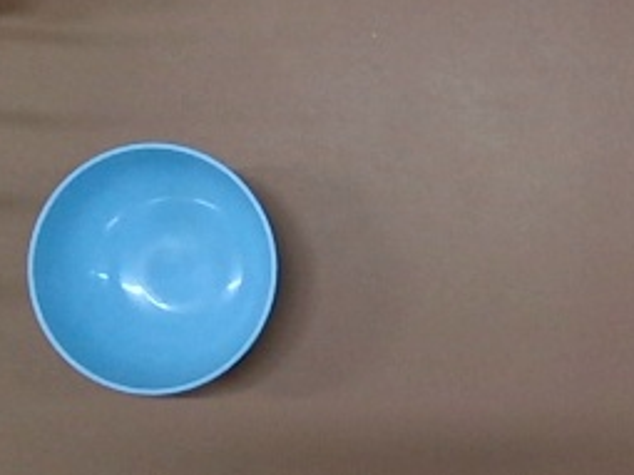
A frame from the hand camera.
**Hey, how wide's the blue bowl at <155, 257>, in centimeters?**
about 13.3 cm

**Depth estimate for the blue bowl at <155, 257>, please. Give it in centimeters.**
about 55.3 cm

